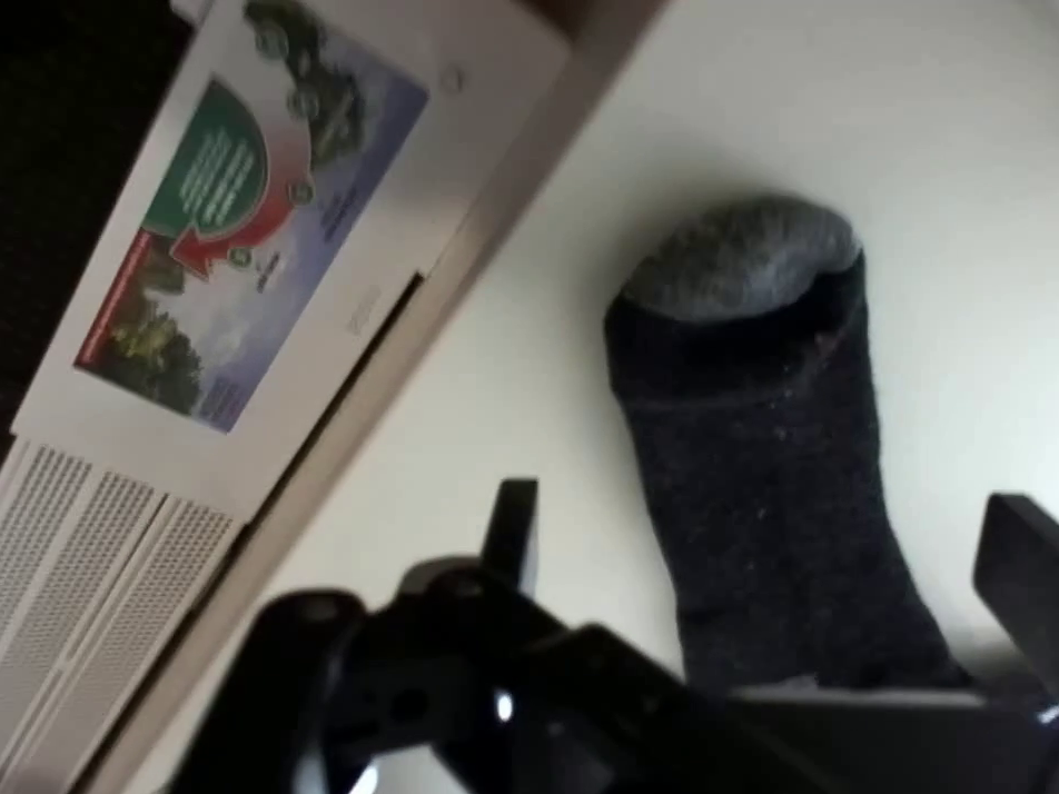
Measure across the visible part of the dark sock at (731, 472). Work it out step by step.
Actual span ≈ 7.0 cm
Edge pixels: (644, 495), (879, 436)
Apparent span = √((879 − 644)² + (495 − 436)²) = 242 px
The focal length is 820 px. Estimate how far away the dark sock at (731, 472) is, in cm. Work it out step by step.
Depth = focal length × actual span ÷ apparent span = 820 × 7.0 ÷ 242 = 23.7 cm
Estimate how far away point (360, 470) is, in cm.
23.3
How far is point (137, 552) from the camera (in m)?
0.45
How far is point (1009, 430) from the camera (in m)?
0.26
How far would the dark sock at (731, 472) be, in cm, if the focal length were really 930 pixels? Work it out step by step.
Depth = focal length × actual span ÷ apparent span = 930 × 7.0 ÷ 242 = 26.9 cm
